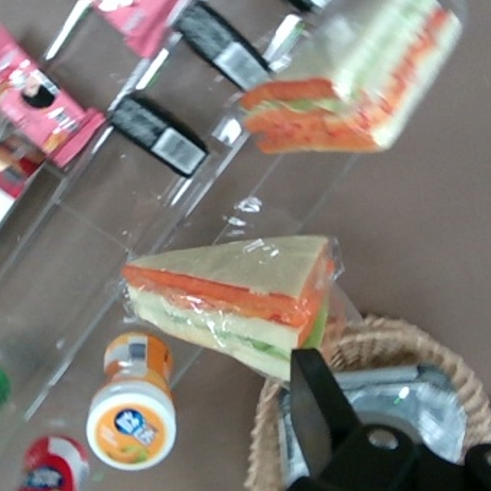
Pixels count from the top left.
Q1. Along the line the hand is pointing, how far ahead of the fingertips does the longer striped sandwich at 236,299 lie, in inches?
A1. 6.7

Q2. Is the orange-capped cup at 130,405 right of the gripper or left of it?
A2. left

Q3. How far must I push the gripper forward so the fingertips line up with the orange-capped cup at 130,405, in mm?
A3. 170

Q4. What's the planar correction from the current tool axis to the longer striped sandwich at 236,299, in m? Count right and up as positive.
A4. [0.048, -0.050]

